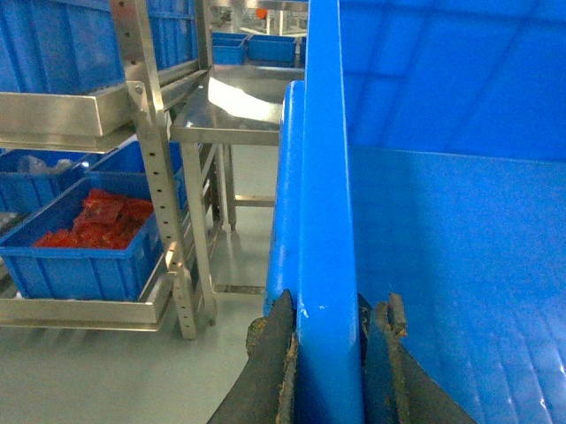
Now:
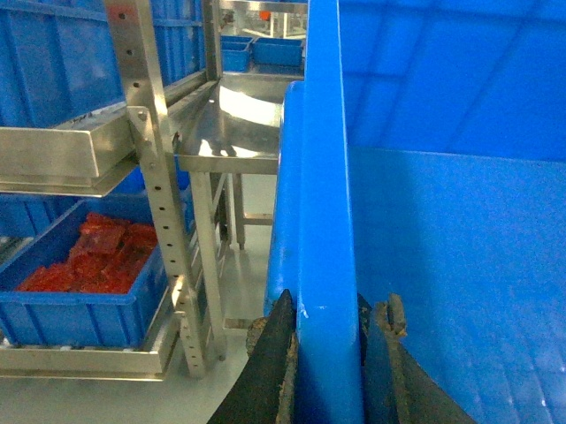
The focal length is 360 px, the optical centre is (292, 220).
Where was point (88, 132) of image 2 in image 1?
[94, 98]
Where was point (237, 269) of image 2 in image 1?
[228, 247]
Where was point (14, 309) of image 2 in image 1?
[26, 263]
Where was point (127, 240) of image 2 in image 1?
[126, 212]
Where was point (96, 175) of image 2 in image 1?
[100, 134]
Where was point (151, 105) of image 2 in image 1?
[146, 81]
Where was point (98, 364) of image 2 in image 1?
[100, 314]
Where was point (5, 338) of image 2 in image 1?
[18, 292]
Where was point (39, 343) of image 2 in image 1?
[48, 296]
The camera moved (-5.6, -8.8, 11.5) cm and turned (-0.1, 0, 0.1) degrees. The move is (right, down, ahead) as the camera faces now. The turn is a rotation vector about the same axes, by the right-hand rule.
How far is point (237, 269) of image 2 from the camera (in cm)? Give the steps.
Match in image 1: (228, 247)
Lens distortion: small
Without the rotation = (228, 247) rotated by (0.1, 0, -0.1) degrees = (228, 246)
Shift in y = 246 - 269 = -23 px
Pixels from centre = 246 - 220 = 26 px
Depth = (focal length * move down - pixels from centre * move ahead) / shift = (360 * (-8.8) - 26 * 11.5) / (-23) = (-3168 - 299) / (-23) = -3467 / (-23) = 150.7 cm
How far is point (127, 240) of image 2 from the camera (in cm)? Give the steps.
Match in image 1: (126, 212)
Lens distortion: small
Without the rotation = (126, 212) rotated by (0.1, 0, -0.1) degrees = (126, 212)
Shift in y = 212 - 240 = -28 px
Pixels from centre = 212 - 220 = -8 px
Depth = (focal length * move down - pixels from centre * move ahead) / shift = (360 * (-8.8) - (-8) * 11.5) / (-28) = (-3168 - (-92)) / (-28) = -3076 / (-28) = 109.9 cm
